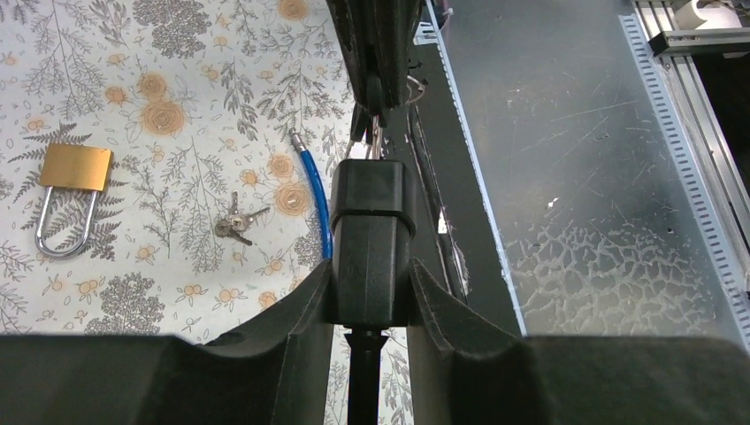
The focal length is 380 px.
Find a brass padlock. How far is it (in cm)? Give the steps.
Position in the image: (76, 164)
Opposite edges: (56, 258), (80, 146)
Apparent span = sqrt((80 - 56)**2 + (258 - 146)**2) = 115 px
True span ~ 11.4 cm
Distance = focal length * true span / apparent span = 380 * 11.4 / 115 = 37.7 cm
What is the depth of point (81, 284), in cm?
37.3
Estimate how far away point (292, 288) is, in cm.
41.7
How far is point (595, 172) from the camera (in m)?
0.55
